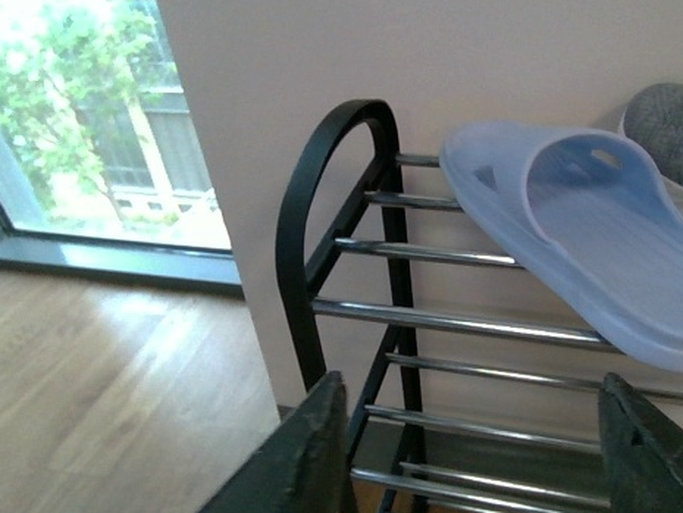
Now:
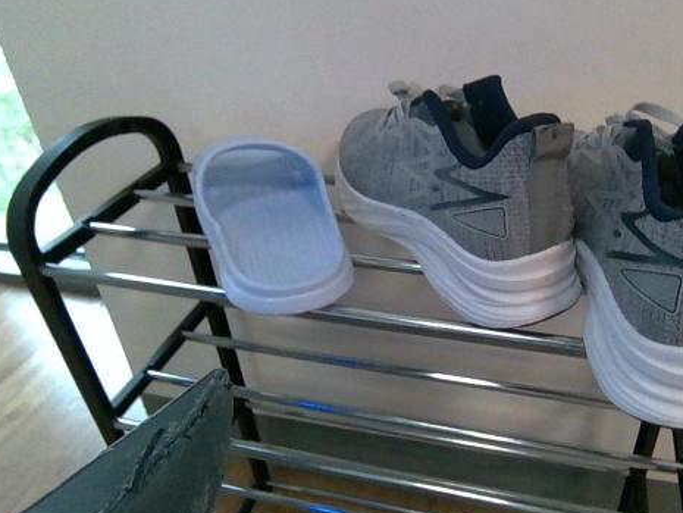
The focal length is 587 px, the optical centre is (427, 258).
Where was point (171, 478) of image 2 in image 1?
on the gripper
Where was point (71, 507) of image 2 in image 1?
on the gripper
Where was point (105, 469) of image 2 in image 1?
on the gripper
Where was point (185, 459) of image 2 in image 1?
on the gripper
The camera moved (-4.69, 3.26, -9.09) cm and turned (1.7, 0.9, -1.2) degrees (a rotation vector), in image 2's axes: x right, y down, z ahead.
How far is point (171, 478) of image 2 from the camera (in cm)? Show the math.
Same point in image 1: it moves with the camera, so can't triangulate
Estimated depth ~ 7.8 cm
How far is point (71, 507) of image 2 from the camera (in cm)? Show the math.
Same point in image 1: it moves with the camera, so can't triangulate
Estimated depth ~ 6.7 cm
